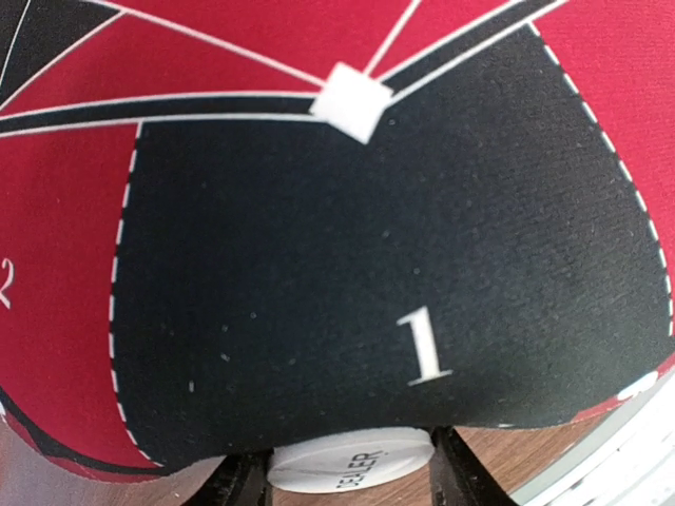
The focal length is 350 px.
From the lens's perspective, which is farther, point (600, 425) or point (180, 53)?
point (600, 425)

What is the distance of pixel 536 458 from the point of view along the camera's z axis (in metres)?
0.106

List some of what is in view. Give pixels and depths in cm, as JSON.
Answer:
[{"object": "white dealer button", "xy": [350, 462], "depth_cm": 8.0}, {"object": "poker mat", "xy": [316, 264], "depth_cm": 7.7}]

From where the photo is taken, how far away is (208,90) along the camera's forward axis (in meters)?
0.065

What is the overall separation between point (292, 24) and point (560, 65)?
59mm

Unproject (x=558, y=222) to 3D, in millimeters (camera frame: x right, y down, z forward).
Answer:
(48, -9, 71)

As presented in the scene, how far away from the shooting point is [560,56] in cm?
6.0

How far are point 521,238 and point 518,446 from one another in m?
0.078

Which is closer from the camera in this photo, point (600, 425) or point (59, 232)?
point (59, 232)

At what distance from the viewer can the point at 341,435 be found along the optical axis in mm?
76

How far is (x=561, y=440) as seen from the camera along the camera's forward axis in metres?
0.103

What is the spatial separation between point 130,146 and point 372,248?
0.061 metres

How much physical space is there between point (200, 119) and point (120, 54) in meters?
0.028

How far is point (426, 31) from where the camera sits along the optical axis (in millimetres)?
60

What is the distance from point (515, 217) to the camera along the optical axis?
7.2 centimetres

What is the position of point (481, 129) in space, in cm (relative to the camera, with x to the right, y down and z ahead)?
(2.8, -2.8, 6.7)

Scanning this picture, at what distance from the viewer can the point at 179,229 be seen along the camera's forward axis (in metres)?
0.075

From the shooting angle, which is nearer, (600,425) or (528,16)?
(528,16)
